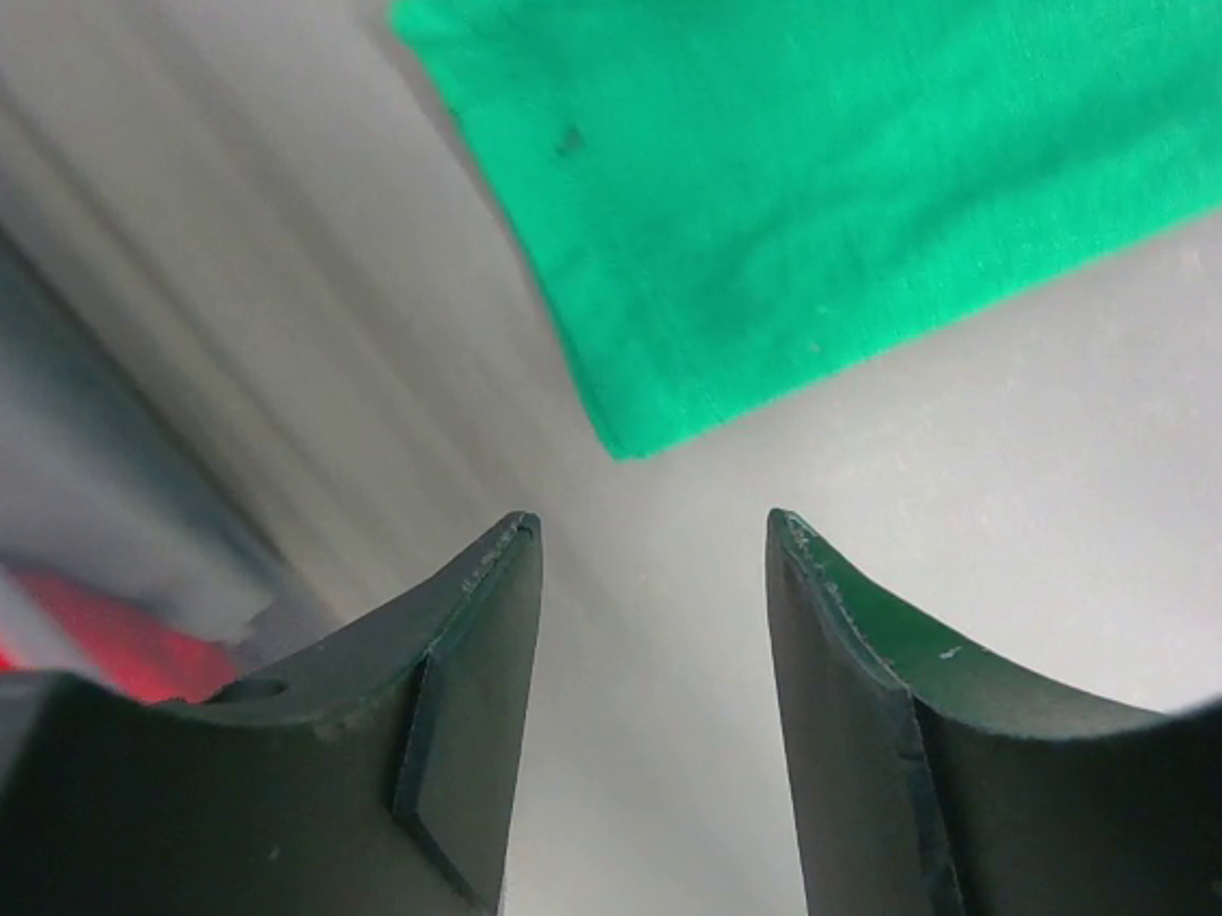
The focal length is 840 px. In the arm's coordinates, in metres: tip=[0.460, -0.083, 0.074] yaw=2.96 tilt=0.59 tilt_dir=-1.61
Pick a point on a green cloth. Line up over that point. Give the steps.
Green cloth: at (779, 139)
Where the gripper would land: (671, 452)
Error right in the picture ≈ 0.022 m
Error up in the picture ≈ 0.068 m
Picture right, in the arm's axes = (cos(yaw), sin(yaw)) = (cos(2.96), sin(2.96)) = (-0.984, 0.181)
Picture up, in the arm's axes = (-sin(yaw), cos(yaw)) = (-0.181, -0.984)
Move = error right · picture right + error up · picture up = 0.022 · (-0.984, 0.181) + 0.068 · (-0.181, -0.984) = (-0.034, -0.063) m
New position = tip + move = (0.460, -0.083) + (-0.034, -0.063) = (0.426, -0.146) m
Distance to move = √((-0.034)² + (-0.063)²) = 0.072 m
Lined up before the move (within 0.02 m)? 0.072 ≥ 0.02, so no
